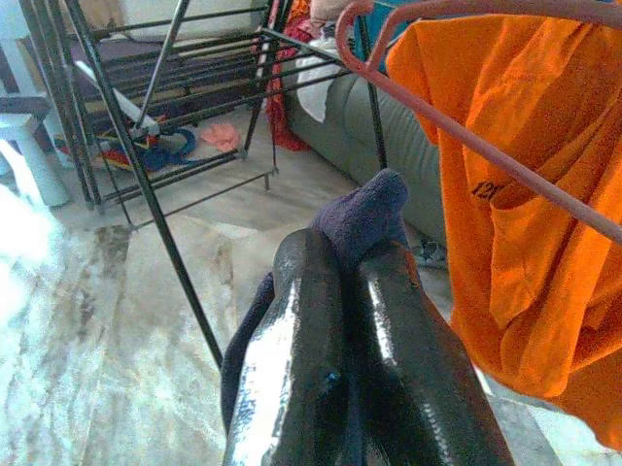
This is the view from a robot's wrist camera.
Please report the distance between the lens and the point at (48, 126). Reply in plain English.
Its depth is about 1146 millimetres.

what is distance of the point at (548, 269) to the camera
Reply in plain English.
Roughly 412 millimetres from the viewpoint.

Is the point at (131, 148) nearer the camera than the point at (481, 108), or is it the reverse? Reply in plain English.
The point at (481, 108), by the look of it.

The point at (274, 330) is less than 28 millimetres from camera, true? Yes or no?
No.

